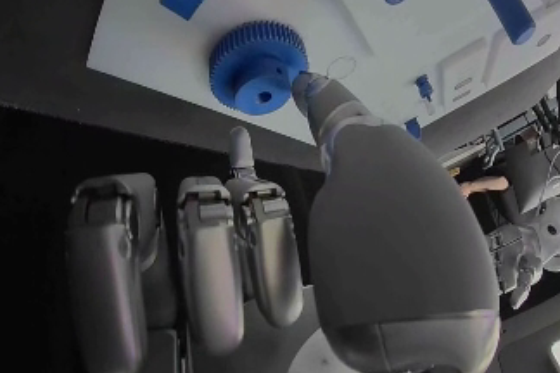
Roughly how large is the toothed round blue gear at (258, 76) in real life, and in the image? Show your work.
Actual size ≈ 4.7 cm
Edge pixels: (258, 21), (258, 114)
Size in the image = 114 − 21 = 93 px
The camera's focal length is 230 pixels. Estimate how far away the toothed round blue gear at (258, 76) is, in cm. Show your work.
Depth = focal length × actual size / size in the image = 230 × 4.7 / 93 = 11.6 cm
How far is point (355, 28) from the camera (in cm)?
13.4
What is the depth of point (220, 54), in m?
0.112
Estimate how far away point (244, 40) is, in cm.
10.8
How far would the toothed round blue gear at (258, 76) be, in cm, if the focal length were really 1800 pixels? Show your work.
Depth = focal length × actual size / size in the image = 1800 × 4.7 / 93 = 91.0 cm
